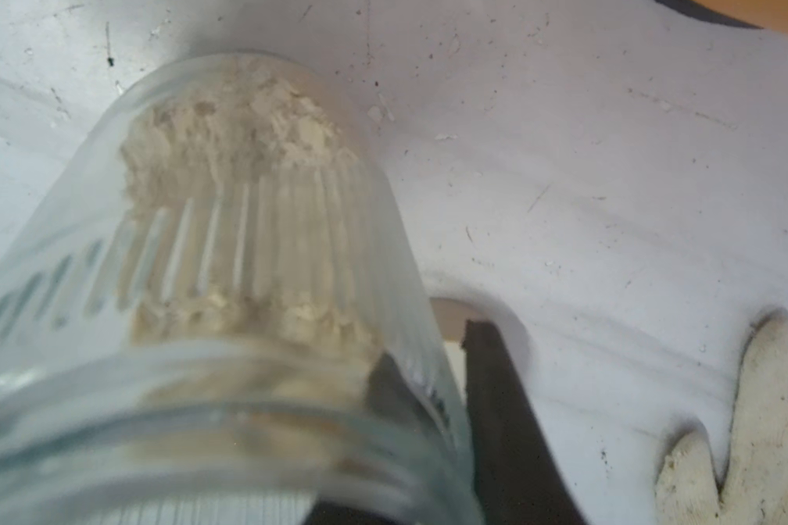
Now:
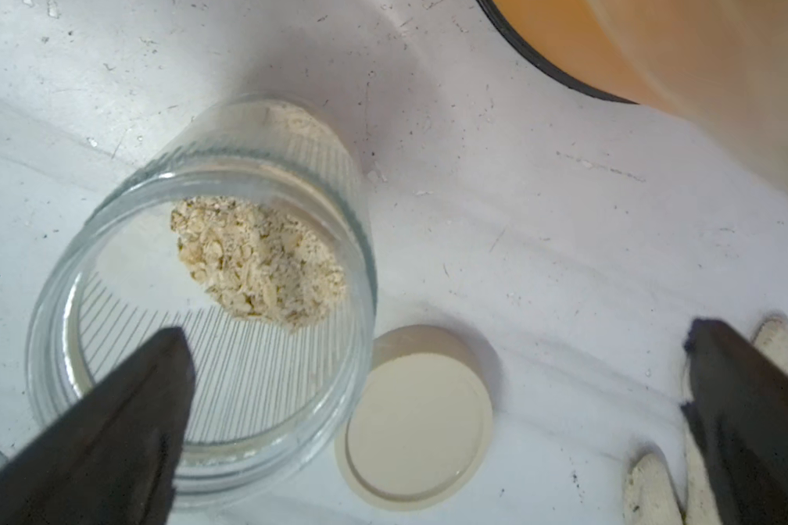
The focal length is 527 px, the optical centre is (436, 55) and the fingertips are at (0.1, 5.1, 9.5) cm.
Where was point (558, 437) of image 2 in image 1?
[589, 414]
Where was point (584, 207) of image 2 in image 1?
[654, 159]
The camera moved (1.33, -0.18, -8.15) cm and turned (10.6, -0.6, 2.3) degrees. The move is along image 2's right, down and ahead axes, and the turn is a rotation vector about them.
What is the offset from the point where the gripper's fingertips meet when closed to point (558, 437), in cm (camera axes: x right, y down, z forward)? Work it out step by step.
In image 1: (589, 414)
Lens distortion: small
With the camera's turn undone = (589, 414) rotated by (-10.6, 0.6, -2.3) degrees = (640, 573)
Shift in y = 573 - 437 = 136 px
Pixels from centre = 573 - 55 = 518 px
Depth = (focal length * move down - pixels from centre * move ahead) / shift = (527 * (-0.18) - 518 * (-8.15)) / 136 = (-94.86 - (-4221.7)) / 136 = 4126.84 / 136 = 30.3 cm
Right of the camera ~ 7.0 cm
Down from the camera ~ 20.5 cm
From the fingertips = (right, down, depth) - fingertips = (7.0, 20.5, 30.3) - (0.1, 5.1, 9.5) = (6.9, 15.4, 20.8) cm
Would closing now pinch that exact spot? no
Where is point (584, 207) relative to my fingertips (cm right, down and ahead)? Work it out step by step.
In image 1: (654, 159)
Lens distortion: small
With the camera's turn undone = (654, 159) rotated by (-10.6, 0.6, -2.3) degrees = (679, 256)
Shift in x = 679 - 584 = 95 px
Pixels from centre = 679 - 436 = 243 px
Depth = (focal length * move right - pixels from centre * move ahead) / shift = (527 * 1.33 - 243 * (-8.15)) / 95 = (700.91 - (-1980.45)) / 95 = 2681.36 / 95 = 28.2 cm
Right of the camera ~ 7.9 cm
Down from the camera ~ 7.6 cm
From the fingertips = (right, down, depth) - fingertips = (7.9, 7.6, 28.2) - (0.1, 5.1, 9.5) = (7.8, 2.5, 18.7) cm
Would closing now pinch that exact spot? no
